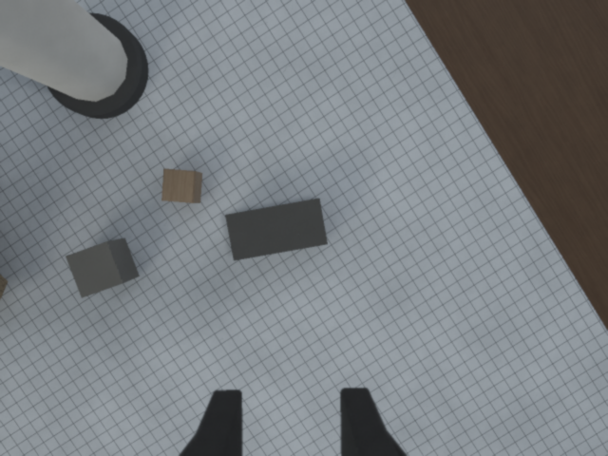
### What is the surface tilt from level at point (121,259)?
90 deg

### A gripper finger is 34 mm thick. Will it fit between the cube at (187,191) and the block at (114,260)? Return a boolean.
true

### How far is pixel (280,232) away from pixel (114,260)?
146 mm

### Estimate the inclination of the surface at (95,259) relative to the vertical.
90 deg

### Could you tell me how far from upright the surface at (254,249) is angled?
90 deg

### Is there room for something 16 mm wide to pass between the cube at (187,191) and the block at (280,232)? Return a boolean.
true

